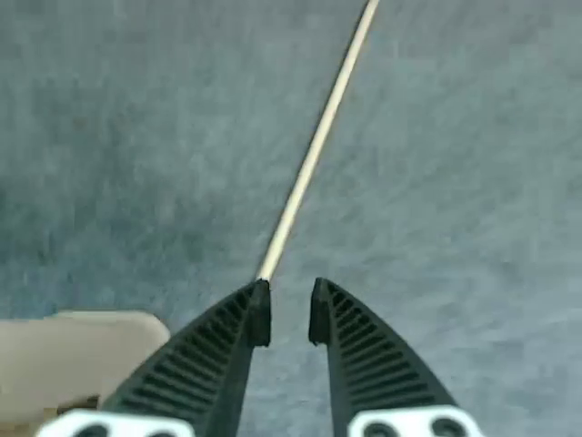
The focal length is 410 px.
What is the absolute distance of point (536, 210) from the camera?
21.2cm

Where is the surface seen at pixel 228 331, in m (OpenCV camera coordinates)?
(-0.019, 0.029, 0.104)

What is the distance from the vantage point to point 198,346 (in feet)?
0.323

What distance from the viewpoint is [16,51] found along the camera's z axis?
0.270 metres

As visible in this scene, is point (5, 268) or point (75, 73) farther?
point (75, 73)

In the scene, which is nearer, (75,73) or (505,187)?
(505,187)

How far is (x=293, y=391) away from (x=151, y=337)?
0.244 feet

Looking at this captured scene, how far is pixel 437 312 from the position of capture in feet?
0.654

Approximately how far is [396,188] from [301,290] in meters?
0.075

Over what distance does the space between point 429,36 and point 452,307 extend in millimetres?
163

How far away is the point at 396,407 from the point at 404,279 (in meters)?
0.130

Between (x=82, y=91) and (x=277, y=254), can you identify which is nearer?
(x=277, y=254)

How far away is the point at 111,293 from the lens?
0.708ft

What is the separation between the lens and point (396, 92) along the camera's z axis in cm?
24.1

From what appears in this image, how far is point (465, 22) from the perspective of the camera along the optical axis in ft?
0.831

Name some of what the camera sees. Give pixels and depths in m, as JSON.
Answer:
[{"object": "desk", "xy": [136, 137], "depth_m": 0.243}]

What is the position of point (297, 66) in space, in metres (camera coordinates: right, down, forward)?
(-0.002, -0.093, 0.251)

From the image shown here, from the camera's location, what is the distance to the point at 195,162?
0.236 metres
